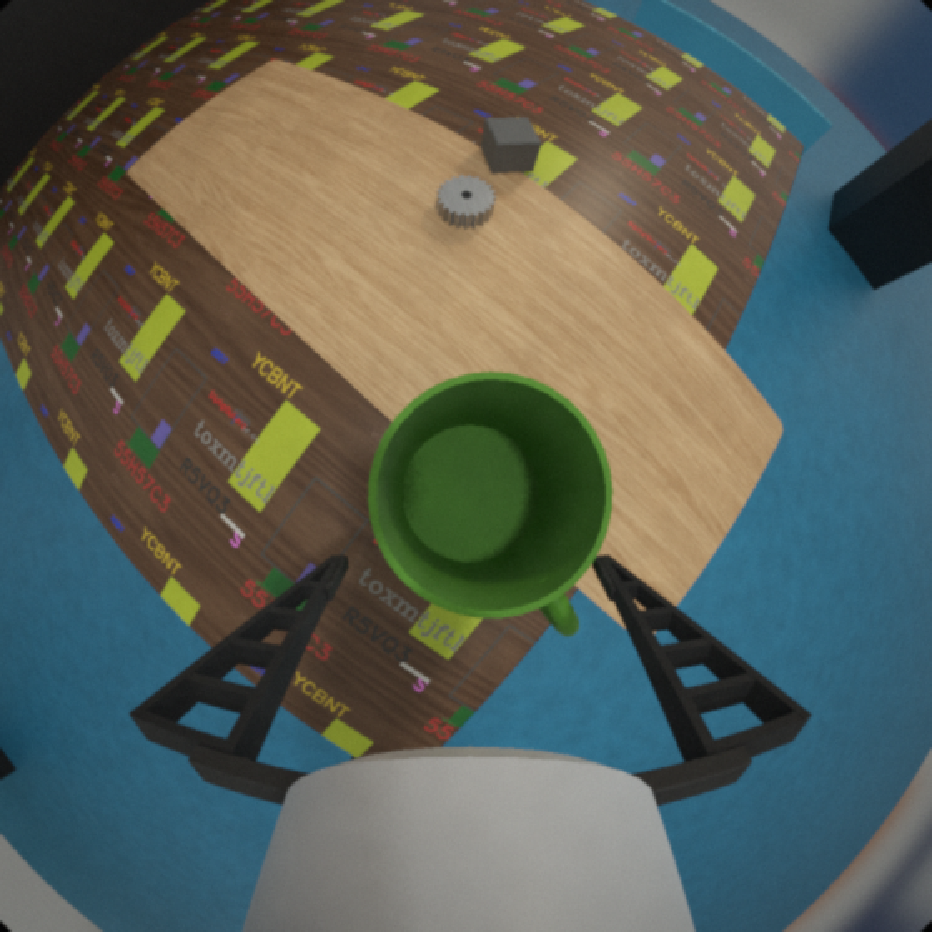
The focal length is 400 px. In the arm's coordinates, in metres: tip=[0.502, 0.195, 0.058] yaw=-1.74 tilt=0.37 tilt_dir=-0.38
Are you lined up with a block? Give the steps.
Block: at (510, 145)
Spot straight below the gripper: (459, 537)
Offset right in the picture ≈ 0.037 m
Offset up in the picture ≈ 0.284 m
Picture right, in the arm's axes = (cos(yaw), sin(yaw)) = (cos(-1.74), sin(-1.74)) = (-0.168, -0.986)
Picture up, in the arm's axes = (-sin(yaw), cos(yaw)) = (0.986, -0.168)
Move = offset right · picture right + offset up · picture up = 0.037 · (-0.168, -0.986) + 0.284 · (0.986, -0.168) = (0.274, -0.084) m
Goal = tip + move = (0.502, 0.195) + (0.274, -0.084) = (0.776, 0.111) m
Distance to move = √(0.274² + (-0.084)²) = 0.287 m
Lined up (within 0.02 m)? 0.287 ≥ 0.02, so no
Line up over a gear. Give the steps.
Gear: at (465, 202)
Spot straight below the gripper: (459, 537)
Offset right in the picture ≈ 0.004 m
Offset up in the picture ≈ 0.234 m
Picture right, in the arm's axes = (cos(yaw), sin(yaw)) = (cos(-1.74), sin(-1.74)) = (-0.168, -0.986)
Picture up, in the arm's axes = (-sin(yaw), cos(yaw)) = (0.986, -0.168)
Move = offset right · picture right + offset up · picture up = 0.004 · (-0.168, -0.986) + 0.234 · (0.986, -0.168) = (0.230, -0.043) m
Goal = tip + move = (0.502, 0.195) + (0.230, -0.043) = (0.732, 0.152) m
Distance to move = √(0.230² + (-0.043)²) = 0.234 m
Lined up before the move (within 0.02 m)? 0.234 ≥ 0.02, so no
